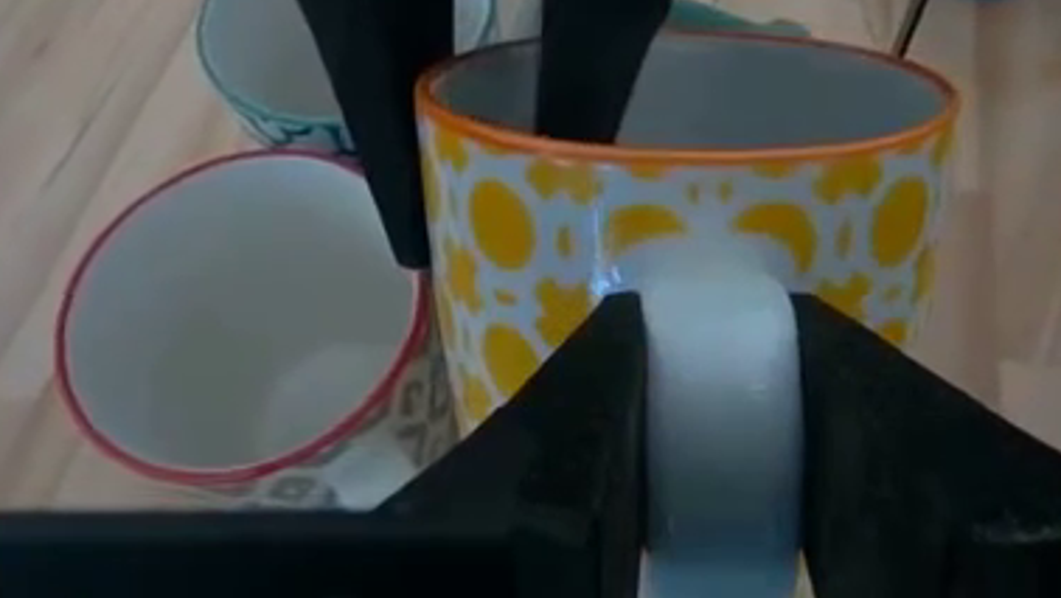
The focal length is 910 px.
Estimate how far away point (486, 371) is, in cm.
13.7
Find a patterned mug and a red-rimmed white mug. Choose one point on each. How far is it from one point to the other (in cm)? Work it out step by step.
Patterned mug: at (778, 158), depth ≈ 10.9 cm
Red-rimmed white mug: at (268, 256), depth ≈ 25.9 cm
Offset across the image ≈ 12.5 cm
Depth offset = 25.9 − 10.9 = 15.0 cm
Straight-line distance = √(offset across the image² + depth offset²) = √(12.5² + 15.0²) = 19.5 cm
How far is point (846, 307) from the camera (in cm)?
12.1
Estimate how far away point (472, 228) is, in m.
0.13
